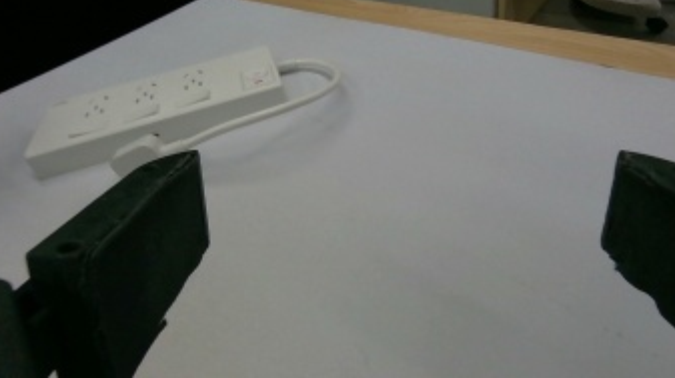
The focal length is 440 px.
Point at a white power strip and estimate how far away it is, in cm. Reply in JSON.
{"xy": [153, 113], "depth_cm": 36.5}
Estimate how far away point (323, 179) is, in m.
0.308
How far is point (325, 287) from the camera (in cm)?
23.9
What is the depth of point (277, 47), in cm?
48.6
